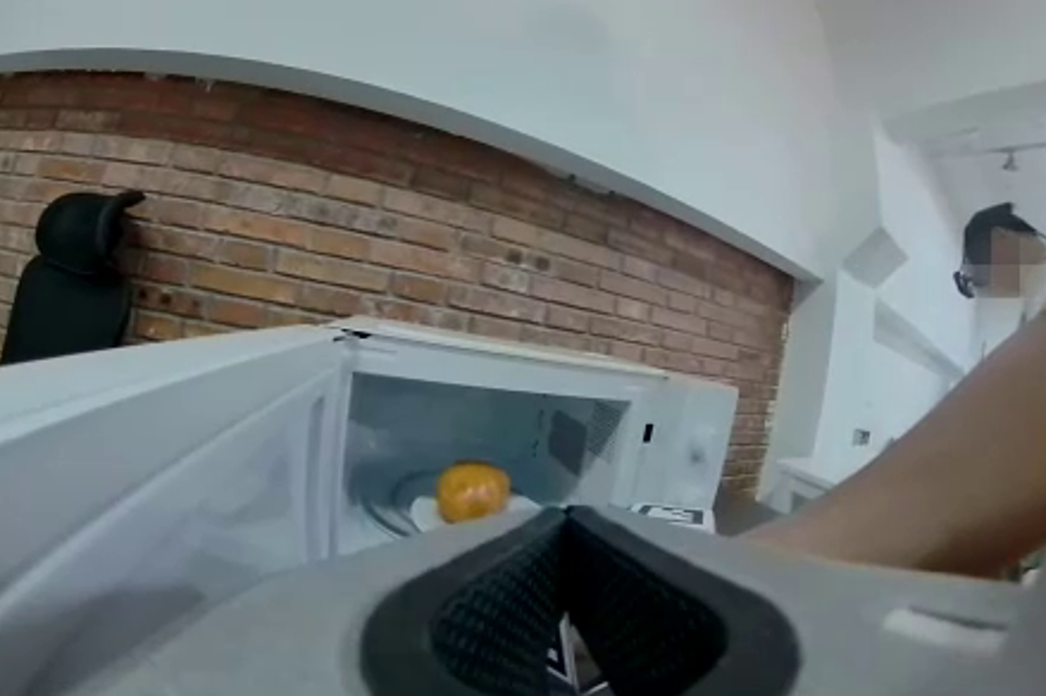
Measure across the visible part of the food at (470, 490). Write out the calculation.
Real span: about 7.6 cm
Edges: (437, 496), (508, 484)
Span in pixels = sqrt((508 - 437)^2 + (496 - 484)^2) = 72 px
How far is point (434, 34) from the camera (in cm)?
56.5
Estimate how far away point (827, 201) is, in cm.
117.3
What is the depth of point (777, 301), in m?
1.25
